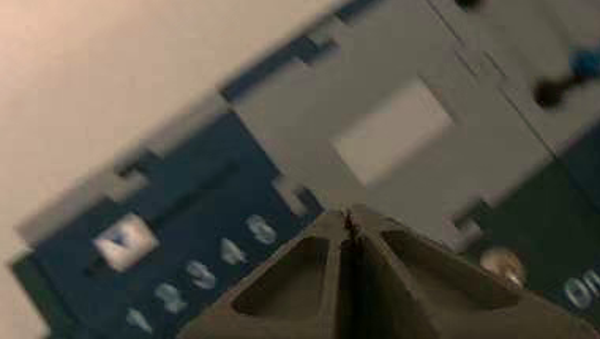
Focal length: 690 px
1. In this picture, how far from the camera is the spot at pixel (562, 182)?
29.8 centimeters.
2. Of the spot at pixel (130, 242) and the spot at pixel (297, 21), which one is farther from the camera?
The spot at pixel (297, 21).
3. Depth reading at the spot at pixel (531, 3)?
30.8 centimeters.
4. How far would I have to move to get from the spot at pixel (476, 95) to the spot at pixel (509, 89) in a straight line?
1.5 centimeters.
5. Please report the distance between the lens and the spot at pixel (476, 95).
30.1 centimeters.
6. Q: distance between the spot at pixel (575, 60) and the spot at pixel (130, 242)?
20.9 centimeters.
